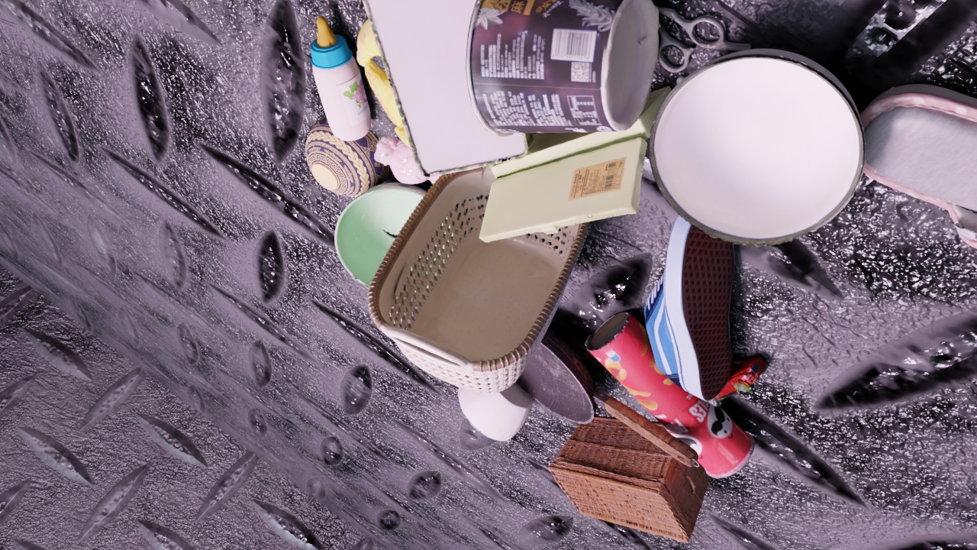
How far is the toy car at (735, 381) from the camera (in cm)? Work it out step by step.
Opposite edges: (759, 355), (715, 406)
Actual span parallel to the image plane ≈ 7.7 cm
Span in pixels = √((759 − 715)² + (406 − 355)²) = 67 px
Focal length ≈ 700 px
Distance = focal length × actual span / span in pixels = 700 × 7.7 / 67 = 80.4 cm
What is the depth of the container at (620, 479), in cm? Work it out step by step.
Opposite edges: (562, 447), (695, 524)
Actual span parallel to the image plane ≈ 21.9 cm
Span in pixels = √((695 − 562)² + (524 − 447)²) = 154 px
Distance = focal length × actual span / span in pixels = 700 × 21.9 / 154 = 99.5 cm
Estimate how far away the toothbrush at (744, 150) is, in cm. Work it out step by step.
Opposite edges: (665, 170), (823, 170)
Actual span parallel to the image plane ≈ 13.6 cm
Span in pixels = 823 − 665 = 158 px
Distance = focal length × actual span / span in pixels = 700 × 13.6 / 158 = 60.3 cm
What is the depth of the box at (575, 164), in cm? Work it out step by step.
Opposite edges: (480, 238), (669, 89)
Actual span parallel to the image plane ≈ 22.1 cm
Span in pixels = √((669 − 480)² + (238 − 89)²) = 241 px
Distance = focal length × actual span / span in pixels = 700 × 22.1 / 241 = 64.2 cm
